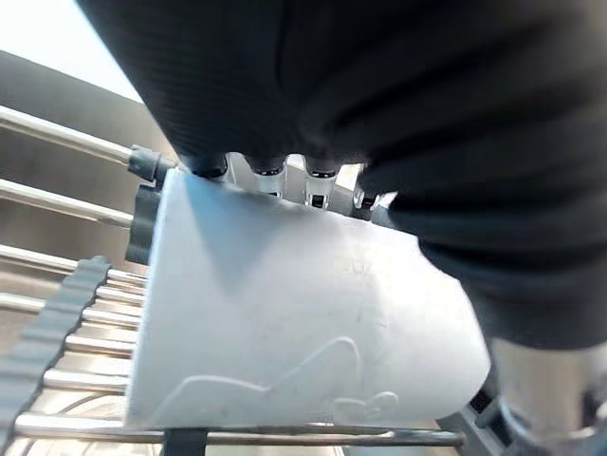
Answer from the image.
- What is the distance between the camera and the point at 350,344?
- around 98 mm
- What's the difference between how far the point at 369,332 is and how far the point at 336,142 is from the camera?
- around 32 mm
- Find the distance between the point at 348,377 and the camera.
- around 100 mm
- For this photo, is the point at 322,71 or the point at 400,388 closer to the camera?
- the point at 322,71
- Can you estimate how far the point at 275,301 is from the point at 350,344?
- around 31 mm
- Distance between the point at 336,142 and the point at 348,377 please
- around 78 mm
